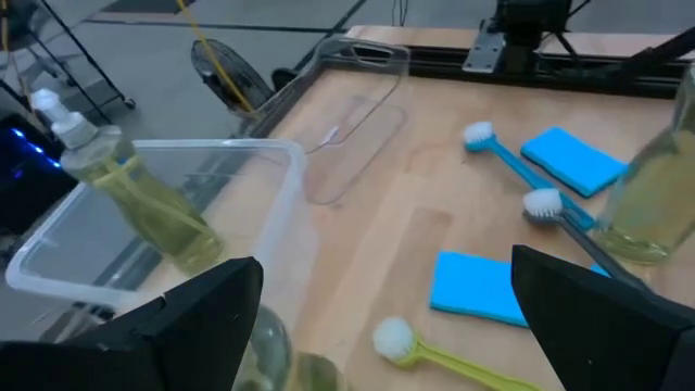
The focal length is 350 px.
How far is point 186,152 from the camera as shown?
396 mm

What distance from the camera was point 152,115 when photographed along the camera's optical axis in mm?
2447

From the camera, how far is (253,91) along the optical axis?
5.406 feet

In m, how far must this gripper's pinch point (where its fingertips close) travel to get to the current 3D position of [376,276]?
0.304

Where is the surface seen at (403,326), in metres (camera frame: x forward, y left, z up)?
(0.328, -0.050, -0.119)

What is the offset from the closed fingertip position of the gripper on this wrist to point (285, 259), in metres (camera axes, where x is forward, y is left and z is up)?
(0.236, 0.074, -0.040)

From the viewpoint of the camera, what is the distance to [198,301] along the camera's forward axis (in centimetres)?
7.2

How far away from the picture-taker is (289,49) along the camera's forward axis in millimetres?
2689

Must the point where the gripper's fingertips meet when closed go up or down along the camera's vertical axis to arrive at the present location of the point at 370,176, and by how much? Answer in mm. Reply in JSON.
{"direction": "up", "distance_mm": 52}

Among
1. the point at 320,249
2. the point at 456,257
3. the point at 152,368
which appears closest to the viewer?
the point at 152,368

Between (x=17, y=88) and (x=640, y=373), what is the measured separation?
3837 mm

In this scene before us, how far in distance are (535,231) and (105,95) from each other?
306.3 centimetres

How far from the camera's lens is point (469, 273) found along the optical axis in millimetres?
368

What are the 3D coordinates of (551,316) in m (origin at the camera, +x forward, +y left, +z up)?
(0.087, -0.050, -0.029)

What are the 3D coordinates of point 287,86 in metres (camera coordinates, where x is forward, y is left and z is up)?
(0.665, 0.120, 0.214)

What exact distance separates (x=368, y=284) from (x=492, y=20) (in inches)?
22.13

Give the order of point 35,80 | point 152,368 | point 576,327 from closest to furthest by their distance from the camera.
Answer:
point 152,368 < point 576,327 < point 35,80

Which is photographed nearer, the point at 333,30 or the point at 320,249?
the point at 320,249

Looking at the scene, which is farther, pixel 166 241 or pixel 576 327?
pixel 166 241

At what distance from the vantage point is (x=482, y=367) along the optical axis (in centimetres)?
30.8

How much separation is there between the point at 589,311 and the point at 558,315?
0.011 meters

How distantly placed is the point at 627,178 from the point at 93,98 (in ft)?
10.475

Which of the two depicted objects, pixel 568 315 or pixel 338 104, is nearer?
pixel 568 315

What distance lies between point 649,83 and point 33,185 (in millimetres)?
2642

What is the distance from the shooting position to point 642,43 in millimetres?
562

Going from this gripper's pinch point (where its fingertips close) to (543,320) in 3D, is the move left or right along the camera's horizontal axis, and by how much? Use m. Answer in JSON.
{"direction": "right", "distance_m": 0.040}

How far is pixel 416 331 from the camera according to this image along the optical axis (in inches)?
13.15
